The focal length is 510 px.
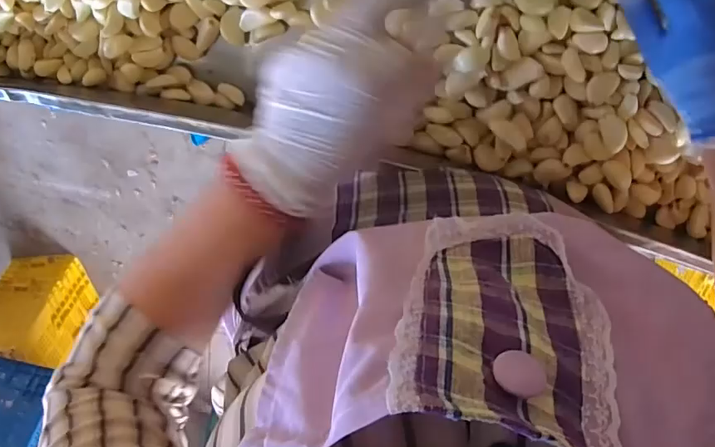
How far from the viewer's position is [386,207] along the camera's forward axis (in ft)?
1.099

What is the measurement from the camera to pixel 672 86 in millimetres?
285

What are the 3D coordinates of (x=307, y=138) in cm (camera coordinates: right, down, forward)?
(-2.8, -4.8, 28.6)

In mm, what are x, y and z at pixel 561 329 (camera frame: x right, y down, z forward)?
(84, 42, 195)

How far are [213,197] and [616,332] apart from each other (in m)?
0.224

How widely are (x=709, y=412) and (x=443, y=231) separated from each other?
0.147 m

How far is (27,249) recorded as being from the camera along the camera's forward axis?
1.992 m

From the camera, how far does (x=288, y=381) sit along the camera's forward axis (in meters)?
0.181

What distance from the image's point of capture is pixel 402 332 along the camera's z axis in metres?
0.161

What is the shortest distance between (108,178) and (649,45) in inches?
66.78

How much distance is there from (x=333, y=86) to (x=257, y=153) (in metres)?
0.059

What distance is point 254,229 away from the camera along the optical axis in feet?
0.960

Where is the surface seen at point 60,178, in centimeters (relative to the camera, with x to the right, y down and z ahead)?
(-111.4, -19.3, 168.1)

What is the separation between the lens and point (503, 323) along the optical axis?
18.0 cm

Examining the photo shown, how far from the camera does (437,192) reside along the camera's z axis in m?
0.334

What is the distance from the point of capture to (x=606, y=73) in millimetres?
357
